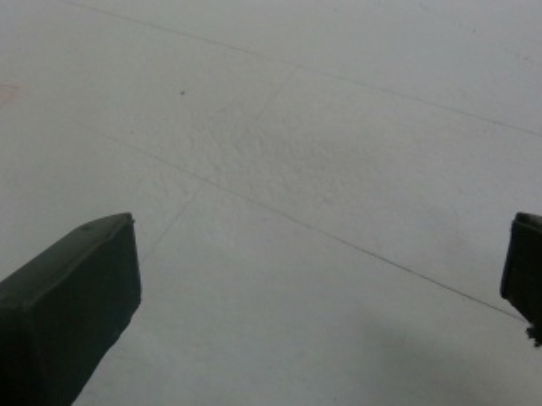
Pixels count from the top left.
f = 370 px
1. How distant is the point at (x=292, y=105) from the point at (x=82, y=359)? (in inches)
6.5 inches
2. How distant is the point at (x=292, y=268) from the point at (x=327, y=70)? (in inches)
4.9 inches
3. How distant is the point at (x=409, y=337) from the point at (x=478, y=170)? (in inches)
3.5 inches
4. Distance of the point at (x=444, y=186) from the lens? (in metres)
0.167 metres
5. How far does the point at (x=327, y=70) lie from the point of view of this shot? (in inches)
8.5 inches
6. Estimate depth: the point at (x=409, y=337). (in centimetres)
13.5 centimetres
